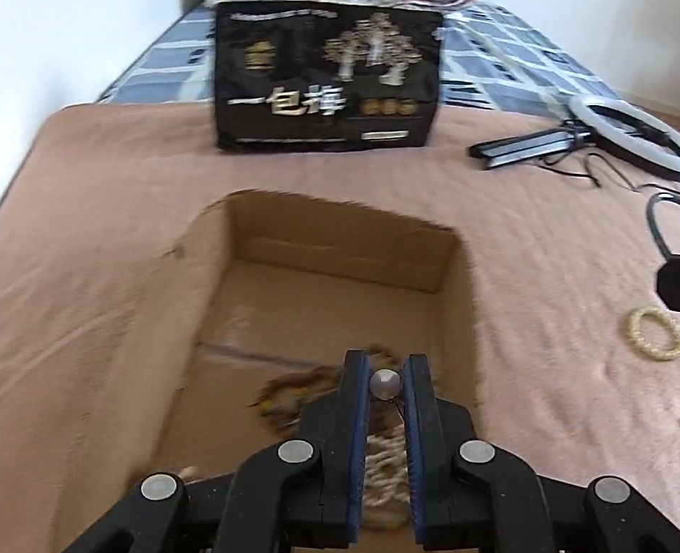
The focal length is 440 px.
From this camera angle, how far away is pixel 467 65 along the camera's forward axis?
2.398 ft

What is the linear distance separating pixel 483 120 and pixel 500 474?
53.2 centimetres

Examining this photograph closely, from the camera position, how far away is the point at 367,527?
0.20 meters

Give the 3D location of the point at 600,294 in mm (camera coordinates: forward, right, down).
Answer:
(326, 219, 17)

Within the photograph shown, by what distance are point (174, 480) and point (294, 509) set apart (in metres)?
0.02

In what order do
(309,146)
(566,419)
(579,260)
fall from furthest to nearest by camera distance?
(309,146), (579,260), (566,419)

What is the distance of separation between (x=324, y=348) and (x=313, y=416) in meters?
0.18

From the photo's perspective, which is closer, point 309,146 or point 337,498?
point 337,498

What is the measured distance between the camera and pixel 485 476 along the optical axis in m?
0.07

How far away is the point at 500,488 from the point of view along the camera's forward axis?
64 mm

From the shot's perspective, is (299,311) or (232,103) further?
(232,103)

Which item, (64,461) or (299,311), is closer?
(64,461)

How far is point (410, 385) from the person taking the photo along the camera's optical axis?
0.10 meters

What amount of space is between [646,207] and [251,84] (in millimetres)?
459

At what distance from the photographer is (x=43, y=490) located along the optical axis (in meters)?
0.19

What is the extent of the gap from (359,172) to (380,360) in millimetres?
215

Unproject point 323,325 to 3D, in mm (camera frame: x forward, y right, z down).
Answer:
(285, -11, 32)

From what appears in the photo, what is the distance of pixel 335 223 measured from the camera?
0.950ft

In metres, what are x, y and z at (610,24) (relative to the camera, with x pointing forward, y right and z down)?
(1.348, 1.099, -1.041)

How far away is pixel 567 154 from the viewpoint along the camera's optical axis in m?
0.49

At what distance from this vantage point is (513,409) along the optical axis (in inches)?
9.95

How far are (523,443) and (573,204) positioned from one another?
28.9cm

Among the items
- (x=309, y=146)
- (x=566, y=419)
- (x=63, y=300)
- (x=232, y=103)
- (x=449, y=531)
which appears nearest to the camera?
(x=449, y=531)
